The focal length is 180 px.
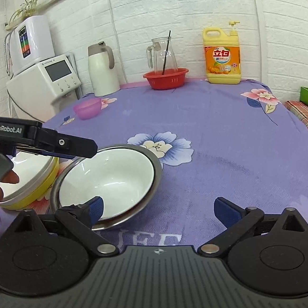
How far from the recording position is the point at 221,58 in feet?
1.817

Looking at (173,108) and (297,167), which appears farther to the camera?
(173,108)

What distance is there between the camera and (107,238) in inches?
6.85

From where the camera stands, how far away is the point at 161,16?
0.594 meters

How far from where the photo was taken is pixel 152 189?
0.167 metres

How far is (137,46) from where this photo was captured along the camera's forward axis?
70.6 centimetres

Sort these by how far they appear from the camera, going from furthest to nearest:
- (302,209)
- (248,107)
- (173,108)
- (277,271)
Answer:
(173,108), (248,107), (302,209), (277,271)

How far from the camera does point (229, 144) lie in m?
0.278

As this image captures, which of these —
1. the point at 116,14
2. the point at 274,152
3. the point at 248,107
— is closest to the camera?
the point at 274,152

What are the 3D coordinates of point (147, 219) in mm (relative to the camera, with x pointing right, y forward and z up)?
(-8, 190, -74)

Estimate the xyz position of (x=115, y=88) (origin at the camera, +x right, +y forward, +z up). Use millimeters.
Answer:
(-179, 762, 297)

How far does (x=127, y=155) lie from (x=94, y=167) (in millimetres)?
48

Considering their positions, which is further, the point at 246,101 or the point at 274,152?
the point at 246,101

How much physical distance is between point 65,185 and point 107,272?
0.174 meters

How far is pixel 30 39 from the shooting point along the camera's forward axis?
1.876ft

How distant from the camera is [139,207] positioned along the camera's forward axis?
15.4cm

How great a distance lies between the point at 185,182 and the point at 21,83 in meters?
1.001

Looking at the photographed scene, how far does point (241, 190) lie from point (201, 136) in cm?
14.3

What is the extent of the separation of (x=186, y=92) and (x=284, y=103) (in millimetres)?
517

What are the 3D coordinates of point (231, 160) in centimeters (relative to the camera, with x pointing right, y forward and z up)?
(11.4, 24.3, -1.0)

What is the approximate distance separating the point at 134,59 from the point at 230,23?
1.528ft

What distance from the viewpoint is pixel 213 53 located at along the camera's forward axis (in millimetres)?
556

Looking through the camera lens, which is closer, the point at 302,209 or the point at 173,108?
the point at 302,209
